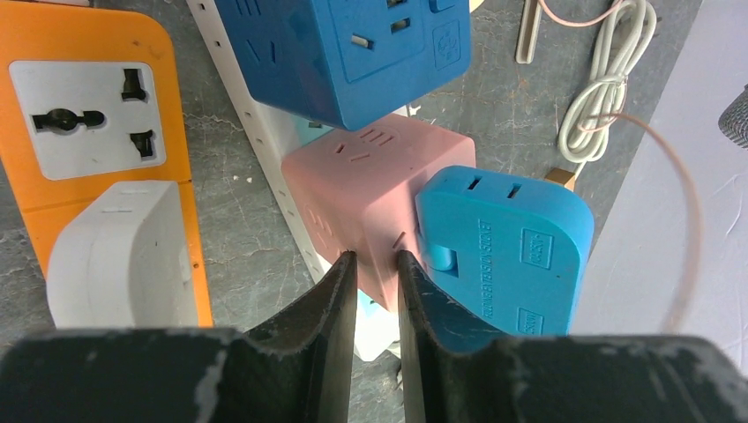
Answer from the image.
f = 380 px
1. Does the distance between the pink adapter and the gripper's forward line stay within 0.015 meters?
No
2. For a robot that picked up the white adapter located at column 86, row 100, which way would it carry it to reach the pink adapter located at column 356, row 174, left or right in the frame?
right
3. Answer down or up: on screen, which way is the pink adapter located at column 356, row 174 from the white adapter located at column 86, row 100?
down
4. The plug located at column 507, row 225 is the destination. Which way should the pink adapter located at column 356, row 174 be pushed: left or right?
right
